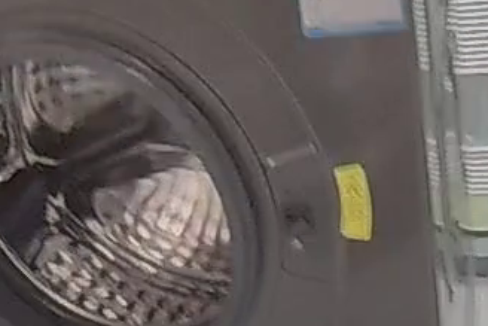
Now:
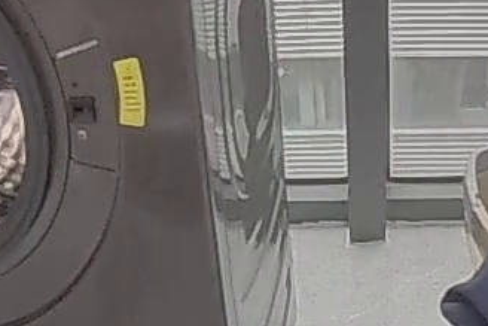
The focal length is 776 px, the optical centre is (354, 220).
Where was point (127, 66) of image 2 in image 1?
[350, 173]
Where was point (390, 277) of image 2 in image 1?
out of view
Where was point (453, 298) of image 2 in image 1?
out of view
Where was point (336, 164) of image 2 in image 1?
out of view
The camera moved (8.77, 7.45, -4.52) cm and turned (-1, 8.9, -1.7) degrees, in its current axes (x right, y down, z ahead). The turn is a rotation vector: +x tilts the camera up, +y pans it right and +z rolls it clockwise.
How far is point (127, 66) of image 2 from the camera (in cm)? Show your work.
Same point in image 1: (350, 173)
Lens distortion: too large to triangulate
Estimated depth: about 57.0 cm
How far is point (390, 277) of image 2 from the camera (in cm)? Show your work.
Same point in image 1: out of view, so can't triangulate
Estimated depth: about 124.5 cm
